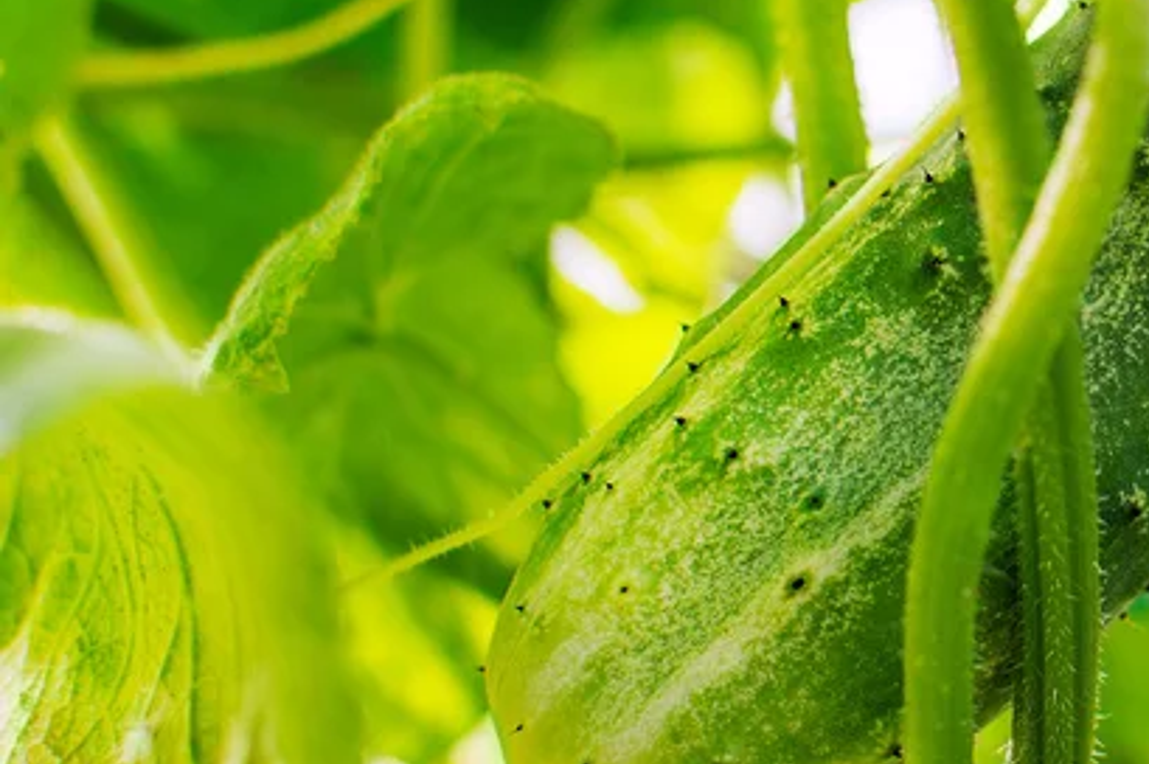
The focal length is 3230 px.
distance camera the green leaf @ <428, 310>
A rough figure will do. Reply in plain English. The camera is separated from the green leaf @ <428, 310> by 0.35 m.
